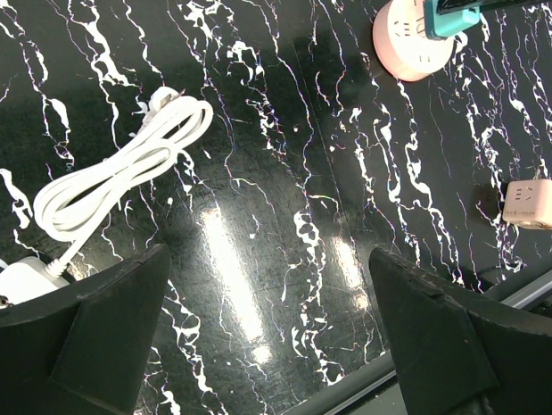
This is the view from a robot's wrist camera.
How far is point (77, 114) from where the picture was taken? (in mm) Approximately 310 mm.
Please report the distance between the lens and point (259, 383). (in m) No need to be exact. Close to 0.37 m.
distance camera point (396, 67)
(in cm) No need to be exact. The camera is 42 cm from point (396, 67).
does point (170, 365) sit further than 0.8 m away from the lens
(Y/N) N.
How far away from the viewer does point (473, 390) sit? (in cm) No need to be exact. Roughly 7 cm from the viewpoint.
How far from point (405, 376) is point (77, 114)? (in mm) Looks like 327 mm.
